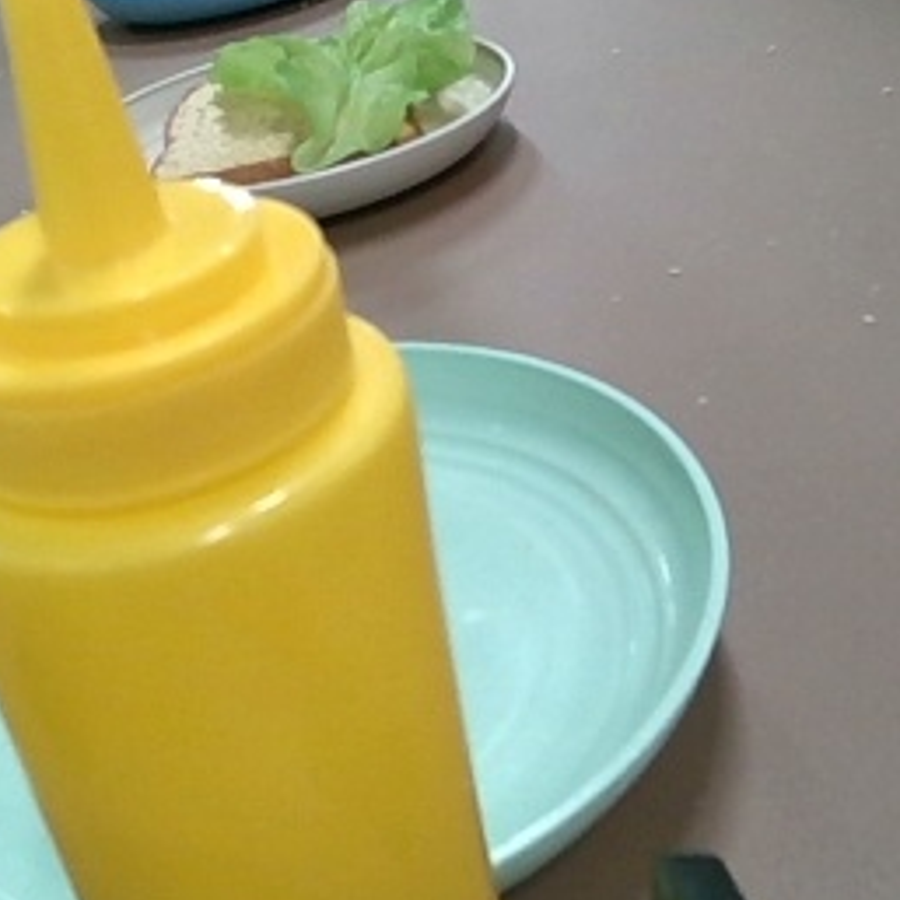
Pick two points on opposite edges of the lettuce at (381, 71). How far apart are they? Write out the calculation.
Real size ~ 10.2 cm
Edges: (245, 119), (470, 41)
Apparent size = sqrt((470 - 245)**2 + (119 - 41)**2) = 238 px
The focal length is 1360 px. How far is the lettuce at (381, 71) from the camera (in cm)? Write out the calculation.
Distance = focal length * real size / apparent size = 1360 * 10.2 / 238 = 58.3 cm
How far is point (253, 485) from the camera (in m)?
0.11
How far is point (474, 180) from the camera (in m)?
0.54
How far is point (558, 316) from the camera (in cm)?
42.5
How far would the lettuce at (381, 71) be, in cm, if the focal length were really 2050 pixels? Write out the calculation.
Distance = focal length * real size / apparent size = 2050 * 10.2 / 238 = 87.9 cm
